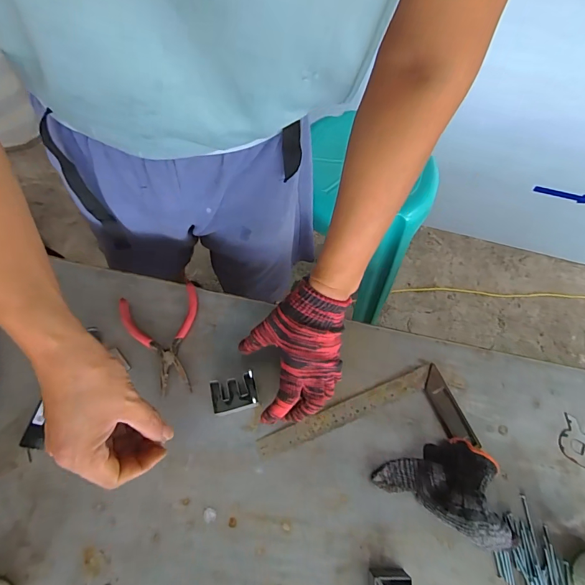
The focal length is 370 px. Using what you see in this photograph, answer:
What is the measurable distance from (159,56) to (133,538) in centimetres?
45.9

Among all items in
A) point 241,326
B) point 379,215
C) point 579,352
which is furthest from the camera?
point 579,352

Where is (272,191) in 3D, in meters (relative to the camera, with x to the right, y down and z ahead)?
(-0.027, -0.137, 0.508)

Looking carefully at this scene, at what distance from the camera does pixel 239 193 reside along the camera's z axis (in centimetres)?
49.0

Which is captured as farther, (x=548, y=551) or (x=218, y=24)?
(x=548, y=551)

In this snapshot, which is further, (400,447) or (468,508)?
(400,447)

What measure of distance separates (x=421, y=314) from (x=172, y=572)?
44.63 inches

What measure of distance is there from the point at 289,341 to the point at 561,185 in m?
1.655

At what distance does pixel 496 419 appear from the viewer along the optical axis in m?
0.481

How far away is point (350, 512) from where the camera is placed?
1.405ft

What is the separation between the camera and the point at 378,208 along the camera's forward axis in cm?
37.5

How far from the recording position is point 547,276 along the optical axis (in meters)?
1.460

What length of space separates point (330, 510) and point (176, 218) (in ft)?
1.358

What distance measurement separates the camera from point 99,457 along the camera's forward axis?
0.986ft

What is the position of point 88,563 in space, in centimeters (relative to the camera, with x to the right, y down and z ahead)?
(-21.7, 28.8, 39.8)

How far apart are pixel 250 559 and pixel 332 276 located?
1.056ft

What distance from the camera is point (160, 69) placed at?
245 millimetres

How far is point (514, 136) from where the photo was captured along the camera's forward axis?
1778mm

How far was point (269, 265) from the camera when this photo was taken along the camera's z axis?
0.652 metres

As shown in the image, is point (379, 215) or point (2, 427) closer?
point (379, 215)

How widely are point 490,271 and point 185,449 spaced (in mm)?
1330

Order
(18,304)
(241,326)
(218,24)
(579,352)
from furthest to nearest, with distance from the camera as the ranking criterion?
(579,352) > (241,326) > (18,304) > (218,24)

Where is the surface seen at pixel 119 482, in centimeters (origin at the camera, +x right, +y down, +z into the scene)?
(-14.5, 15.9, 31.3)
